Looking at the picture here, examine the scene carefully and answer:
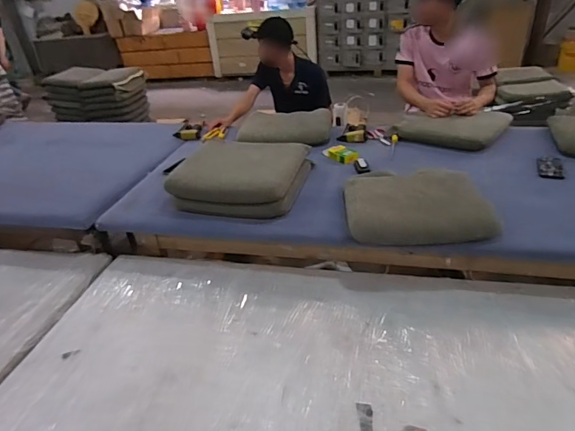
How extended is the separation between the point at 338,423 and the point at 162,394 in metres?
0.436

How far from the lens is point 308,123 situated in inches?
81.96

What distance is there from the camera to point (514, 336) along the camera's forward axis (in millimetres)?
1119

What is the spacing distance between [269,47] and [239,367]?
5.912ft

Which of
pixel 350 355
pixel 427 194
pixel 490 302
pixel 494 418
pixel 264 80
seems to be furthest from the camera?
pixel 264 80

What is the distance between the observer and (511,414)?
35.91 inches

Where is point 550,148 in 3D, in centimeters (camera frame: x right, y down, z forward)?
(105.6, -26.8, 172.4)

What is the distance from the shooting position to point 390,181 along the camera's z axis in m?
1.482

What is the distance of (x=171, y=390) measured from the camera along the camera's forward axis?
3.520ft

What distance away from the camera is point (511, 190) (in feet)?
5.384

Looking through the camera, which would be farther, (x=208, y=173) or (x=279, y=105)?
(x=279, y=105)

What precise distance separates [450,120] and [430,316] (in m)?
1.068

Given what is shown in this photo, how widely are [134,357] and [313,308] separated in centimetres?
52.0

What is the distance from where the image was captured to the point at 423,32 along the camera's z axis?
2133mm

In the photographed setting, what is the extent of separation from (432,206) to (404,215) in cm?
9.3

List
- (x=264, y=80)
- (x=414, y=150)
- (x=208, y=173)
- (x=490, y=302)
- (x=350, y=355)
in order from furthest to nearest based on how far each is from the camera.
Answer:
1. (x=264, y=80)
2. (x=414, y=150)
3. (x=208, y=173)
4. (x=490, y=302)
5. (x=350, y=355)

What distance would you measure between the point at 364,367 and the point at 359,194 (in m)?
0.575

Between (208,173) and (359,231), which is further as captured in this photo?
(208,173)

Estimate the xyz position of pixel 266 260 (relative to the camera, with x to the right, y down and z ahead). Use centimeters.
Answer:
(-11.1, 23.9, 225.8)

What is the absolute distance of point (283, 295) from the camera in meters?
1.347

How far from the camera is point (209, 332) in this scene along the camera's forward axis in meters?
1.233

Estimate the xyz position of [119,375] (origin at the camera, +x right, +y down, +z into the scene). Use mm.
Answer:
(-439, 418, 1124)

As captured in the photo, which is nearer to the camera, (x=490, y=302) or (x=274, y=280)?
(x=490, y=302)
